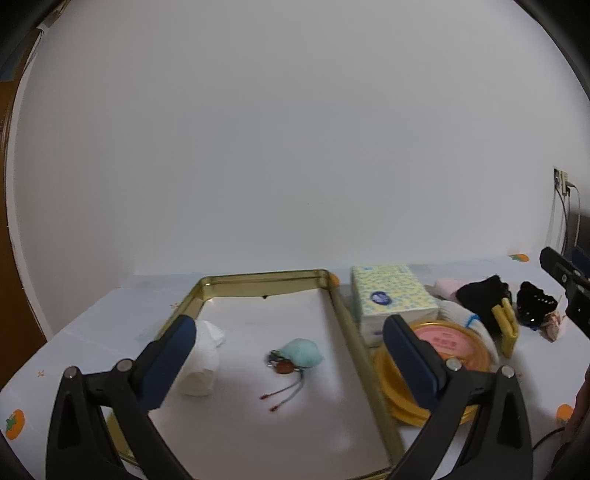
Q: I need to know which of the gold tray @ x=258, y=277 and the mint pouch @ x=301, y=353 is farther from the camera. Answer in JSON.
A: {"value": "gold tray"}
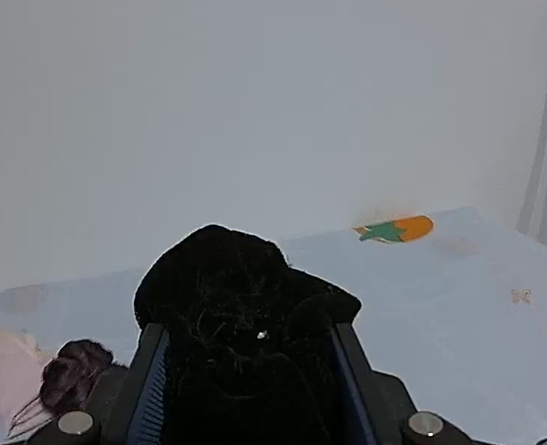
Q: I need to know which of the surface at x=153, y=27 and the black velvet-like crumpled pouch @ x=242, y=361 is farther from the camera. Answer in JSON.
A: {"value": "surface at x=153, y=27"}
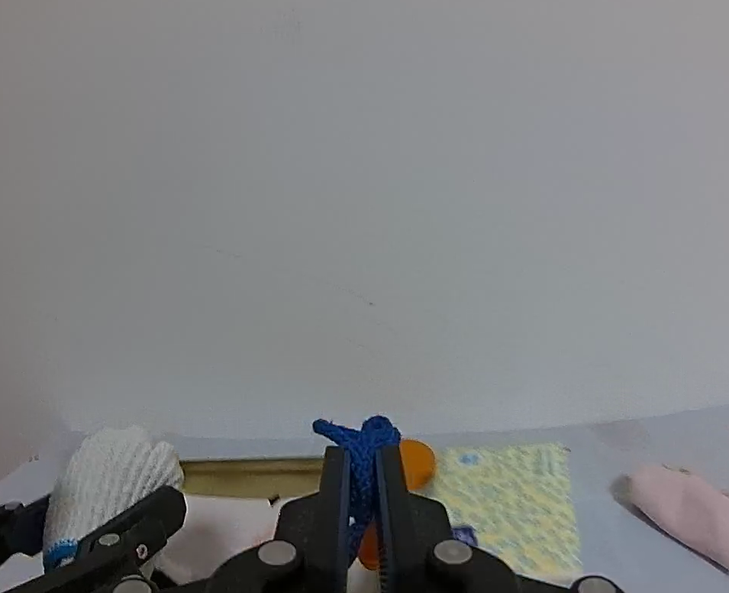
Q: I need to know which of the surface at x=203, y=224 and the pink rolled cloth @ x=695, y=520 is farther from the camera. Answer in JSON.
A: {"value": "surface at x=203, y=224"}
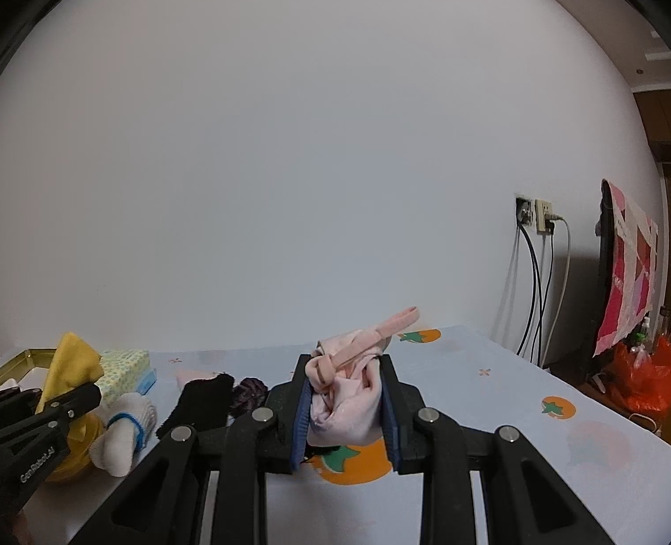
Q: I need to know which of the surface at x=416, y=67 and the bunched pink garment @ x=348, y=408 is farther from the camera. Answer in JSON.
A: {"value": "surface at x=416, y=67"}
